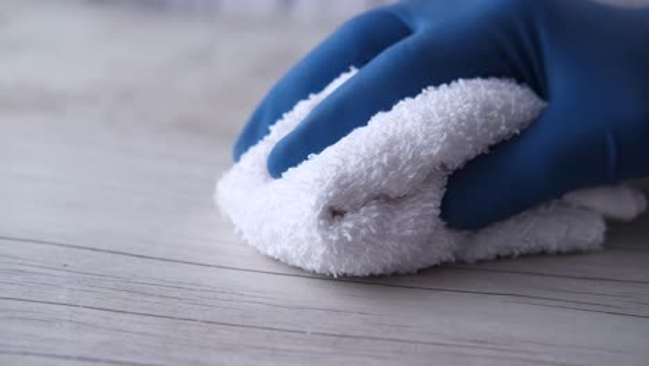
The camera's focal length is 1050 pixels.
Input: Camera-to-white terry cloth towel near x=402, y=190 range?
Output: ~42.1 centimetres
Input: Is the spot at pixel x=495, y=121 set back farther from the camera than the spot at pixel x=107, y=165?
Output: no
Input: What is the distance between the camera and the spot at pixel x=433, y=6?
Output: ~48.1 centimetres
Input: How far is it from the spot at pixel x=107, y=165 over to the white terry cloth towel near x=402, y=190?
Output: ~19.6 centimetres
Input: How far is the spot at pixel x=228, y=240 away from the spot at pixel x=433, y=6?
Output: ~14.2 centimetres
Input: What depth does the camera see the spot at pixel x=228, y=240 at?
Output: ~46.7 centimetres
